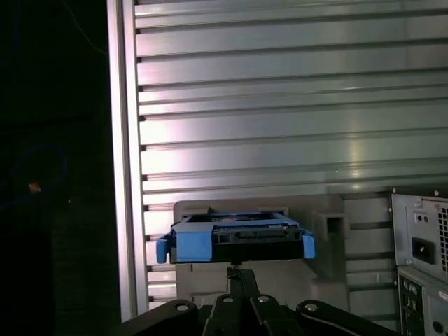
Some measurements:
Question: What's the as-the-crow-flies distance from the disk near column 235, row 238 to the spot at column 274, row 36? (Unit: mm) Leave out the unit.
Answer: 288

Question: Which is closer: the holder near column 294, row 280, the disk near column 235, row 238?
Answer: disk

Question: Distance between the holder near column 294, row 280 and the spot at column 286, row 17 please
(Unit: mm) Leave out the unit.
Answer: 347

Question: How far away from the viewer does the spot at column 274, row 36 sit? (Unit: mm) Leave out the unit.
Answer: 369

